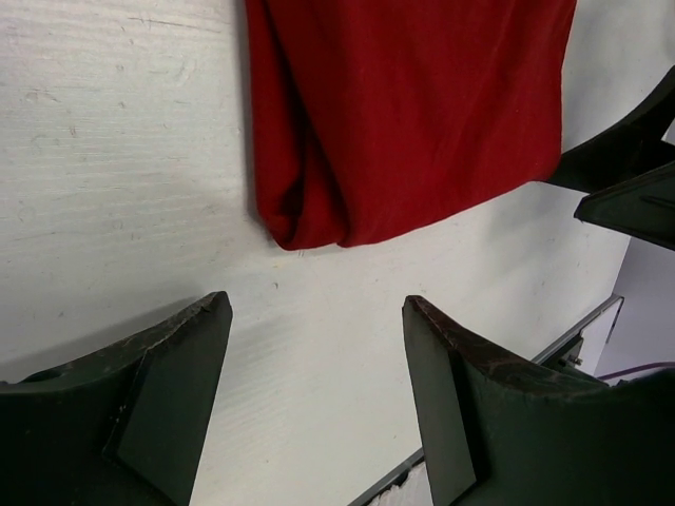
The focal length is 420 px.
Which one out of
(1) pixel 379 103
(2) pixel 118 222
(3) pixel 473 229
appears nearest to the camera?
(2) pixel 118 222

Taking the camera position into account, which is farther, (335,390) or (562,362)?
(562,362)

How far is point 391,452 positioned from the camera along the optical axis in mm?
311

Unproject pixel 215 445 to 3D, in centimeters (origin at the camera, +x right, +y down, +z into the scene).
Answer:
(-5.2, 8.5, 18.6)

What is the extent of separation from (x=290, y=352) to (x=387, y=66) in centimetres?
13.3

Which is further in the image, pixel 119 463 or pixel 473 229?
pixel 473 229

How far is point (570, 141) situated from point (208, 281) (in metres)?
0.335

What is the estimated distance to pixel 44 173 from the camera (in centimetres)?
11.2

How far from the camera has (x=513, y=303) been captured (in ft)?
1.251

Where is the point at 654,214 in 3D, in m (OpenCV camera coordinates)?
(0.197, -0.026, 0.249)

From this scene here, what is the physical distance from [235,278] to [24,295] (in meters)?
0.069

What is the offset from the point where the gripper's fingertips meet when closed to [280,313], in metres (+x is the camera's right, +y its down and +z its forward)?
(-0.017, 0.009, 0.038)

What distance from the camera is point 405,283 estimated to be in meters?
0.248

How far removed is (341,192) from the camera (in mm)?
153

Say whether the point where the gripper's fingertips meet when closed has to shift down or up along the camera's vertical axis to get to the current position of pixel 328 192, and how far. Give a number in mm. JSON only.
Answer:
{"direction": "up", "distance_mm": 41}

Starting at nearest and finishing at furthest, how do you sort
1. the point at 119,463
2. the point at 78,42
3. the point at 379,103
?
the point at 119,463 → the point at 78,42 → the point at 379,103

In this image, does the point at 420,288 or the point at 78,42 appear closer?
the point at 78,42

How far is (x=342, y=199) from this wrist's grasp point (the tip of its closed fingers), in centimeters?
4.0

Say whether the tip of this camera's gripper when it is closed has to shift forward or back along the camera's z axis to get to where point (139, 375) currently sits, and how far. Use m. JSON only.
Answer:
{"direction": "back", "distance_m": 0.068}

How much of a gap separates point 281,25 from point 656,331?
32.40 inches

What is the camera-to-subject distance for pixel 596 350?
0.727 metres

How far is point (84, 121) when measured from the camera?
11.4 centimetres

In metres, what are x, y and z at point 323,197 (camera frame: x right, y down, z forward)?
(-0.002, -0.022, 0.154)

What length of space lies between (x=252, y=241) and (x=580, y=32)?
0.298 m

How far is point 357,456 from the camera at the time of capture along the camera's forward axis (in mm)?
278

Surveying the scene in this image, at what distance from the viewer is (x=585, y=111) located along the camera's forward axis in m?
0.352

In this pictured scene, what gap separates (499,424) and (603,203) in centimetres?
24.2
